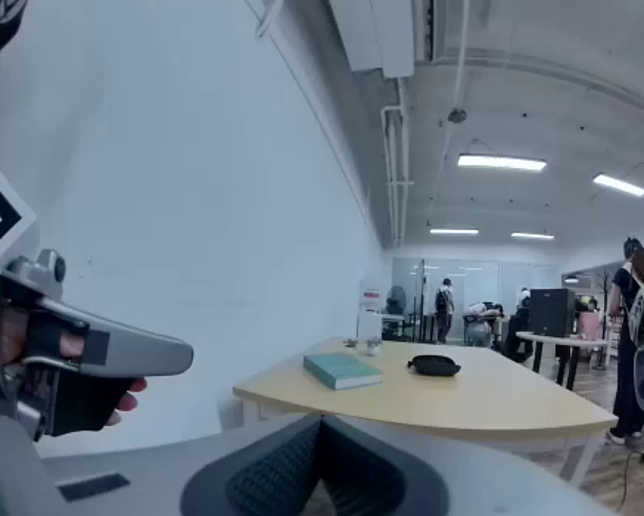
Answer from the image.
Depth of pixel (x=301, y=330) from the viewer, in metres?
1.10 m
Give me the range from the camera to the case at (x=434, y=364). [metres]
0.66 m
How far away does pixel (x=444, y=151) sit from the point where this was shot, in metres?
2.71 m
